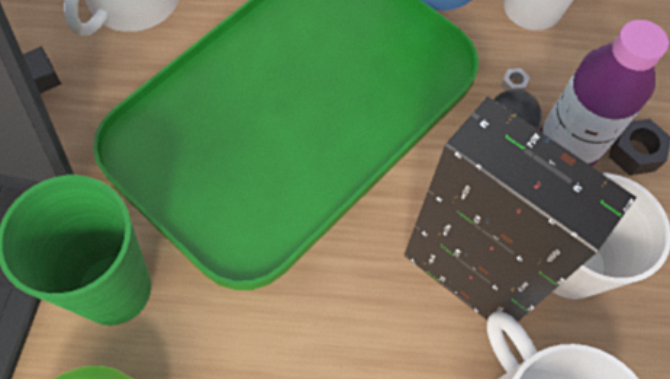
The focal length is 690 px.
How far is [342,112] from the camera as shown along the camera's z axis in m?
0.574

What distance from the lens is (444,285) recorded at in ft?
1.683

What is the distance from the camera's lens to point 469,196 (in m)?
0.388

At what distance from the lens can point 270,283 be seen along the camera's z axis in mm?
513

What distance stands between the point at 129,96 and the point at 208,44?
84 mm

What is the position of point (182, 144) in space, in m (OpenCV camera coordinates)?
(-0.125, -0.037, 0.557)

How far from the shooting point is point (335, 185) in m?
0.546

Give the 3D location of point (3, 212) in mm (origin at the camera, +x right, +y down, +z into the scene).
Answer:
(-252, 18, 517)

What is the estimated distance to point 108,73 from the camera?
0.587m

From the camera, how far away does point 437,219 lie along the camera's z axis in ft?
1.439

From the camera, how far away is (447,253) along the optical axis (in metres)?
0.466
